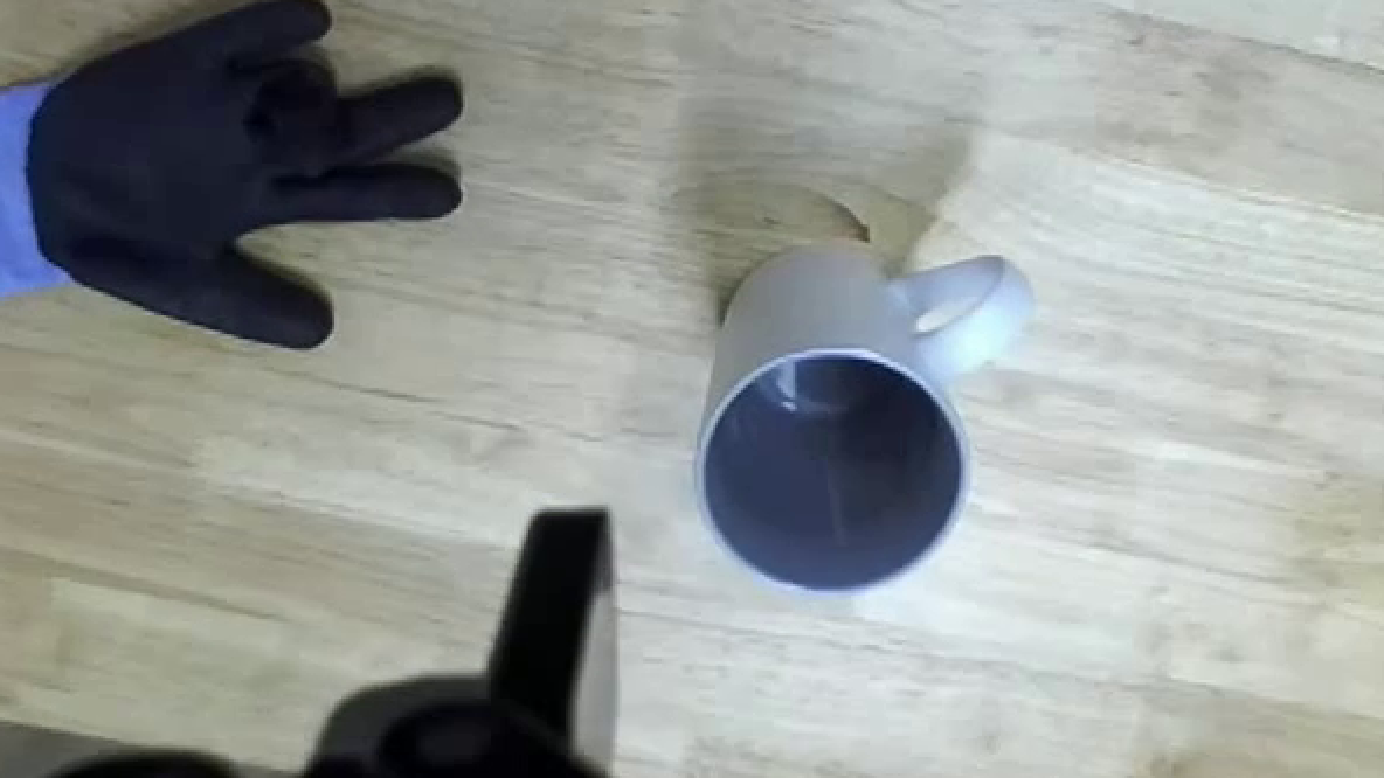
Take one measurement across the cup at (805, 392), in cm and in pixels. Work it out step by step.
Physical span ≈ 8.4 cm
Opposite edges: (712, 360), (966, 448)
Apparent span = √((966 - 712)² + (448 - 360)²) = 269 px
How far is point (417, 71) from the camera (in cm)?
60.6
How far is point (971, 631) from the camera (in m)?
0.689
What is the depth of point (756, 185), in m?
0.622
